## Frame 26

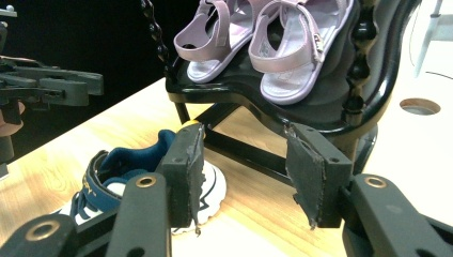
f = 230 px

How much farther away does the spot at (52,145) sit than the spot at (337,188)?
39.0 centimeters
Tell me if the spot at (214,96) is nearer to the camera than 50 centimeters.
yep
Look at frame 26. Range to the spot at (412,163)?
27.2 centimeters
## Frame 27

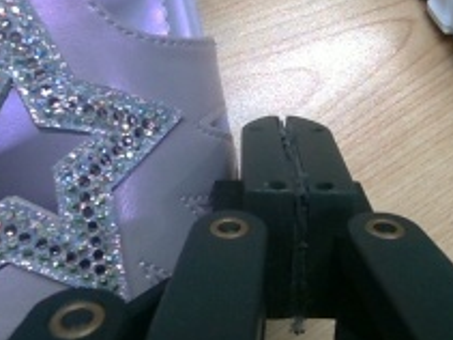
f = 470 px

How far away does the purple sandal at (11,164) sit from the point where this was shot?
9.4 centimeters
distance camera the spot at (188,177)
9.1 centimeters
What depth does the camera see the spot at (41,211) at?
9.3 centimeters
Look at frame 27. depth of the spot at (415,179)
13.0 centimeters
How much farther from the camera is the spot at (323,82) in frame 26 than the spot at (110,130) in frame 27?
13.3 centimeters
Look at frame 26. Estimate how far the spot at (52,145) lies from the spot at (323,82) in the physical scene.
50.9 centimeters
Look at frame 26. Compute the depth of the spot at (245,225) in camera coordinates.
25.1 centimeters
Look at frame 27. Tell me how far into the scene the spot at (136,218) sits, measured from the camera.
9.6 centimeters
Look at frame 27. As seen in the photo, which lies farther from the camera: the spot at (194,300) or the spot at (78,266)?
the spot at (78,266)
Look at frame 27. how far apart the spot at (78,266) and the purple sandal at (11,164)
2.4 centimeters
